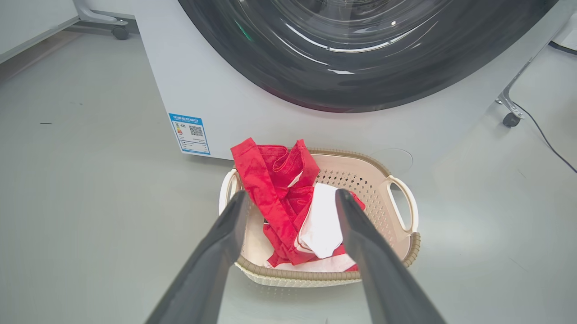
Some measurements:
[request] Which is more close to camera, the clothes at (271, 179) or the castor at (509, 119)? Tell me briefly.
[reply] The clothes is nearer.
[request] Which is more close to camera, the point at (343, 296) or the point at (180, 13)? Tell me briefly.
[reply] The point at (180, 13) is nearer.
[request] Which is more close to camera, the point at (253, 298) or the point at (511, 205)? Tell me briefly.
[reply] The point at (253, 298) is nearer.
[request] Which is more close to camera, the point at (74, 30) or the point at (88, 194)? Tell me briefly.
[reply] The point at (88, 194) is nearer.
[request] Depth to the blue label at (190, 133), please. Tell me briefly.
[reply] Depth: 17.3 inches.
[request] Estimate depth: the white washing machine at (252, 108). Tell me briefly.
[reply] I'd estimate 15.2 inches.
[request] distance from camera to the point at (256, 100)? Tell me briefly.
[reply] Depth: 14.7 inches.
